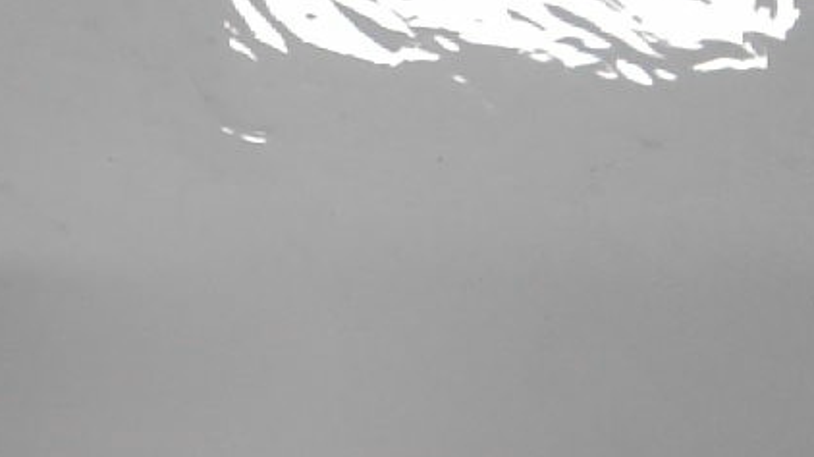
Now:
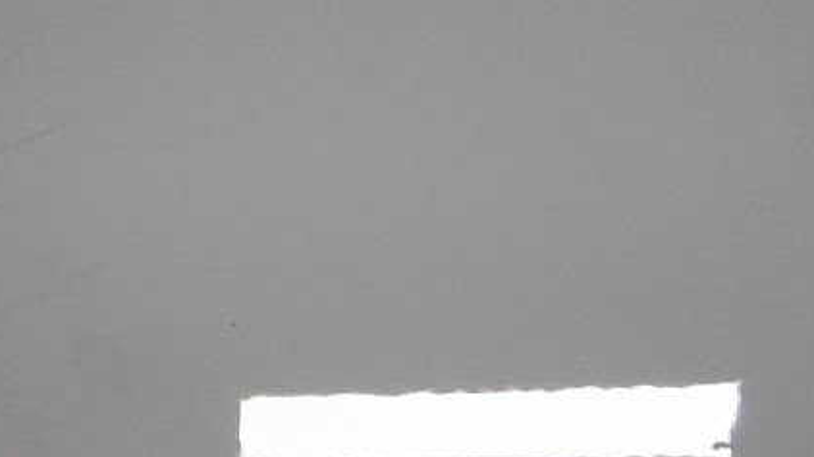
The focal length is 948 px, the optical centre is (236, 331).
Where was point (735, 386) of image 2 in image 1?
out of view
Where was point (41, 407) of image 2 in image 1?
out of view
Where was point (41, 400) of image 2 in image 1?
out of view
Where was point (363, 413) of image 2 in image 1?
out of view
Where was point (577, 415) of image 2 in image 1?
out of view
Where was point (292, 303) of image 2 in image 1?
out of view
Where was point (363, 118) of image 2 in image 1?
out of view
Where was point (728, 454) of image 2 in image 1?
out of view
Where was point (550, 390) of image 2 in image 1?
out of view
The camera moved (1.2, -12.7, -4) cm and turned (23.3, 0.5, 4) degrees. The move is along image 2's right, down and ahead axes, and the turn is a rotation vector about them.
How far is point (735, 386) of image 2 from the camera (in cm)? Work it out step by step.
Match in image 1: out of view, so can't triangulate
Depth ≈ 31.2 cm
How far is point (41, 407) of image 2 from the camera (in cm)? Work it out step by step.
Match in image 1: out of view, so can't triangulate
Depth ≈ 29.9 cm
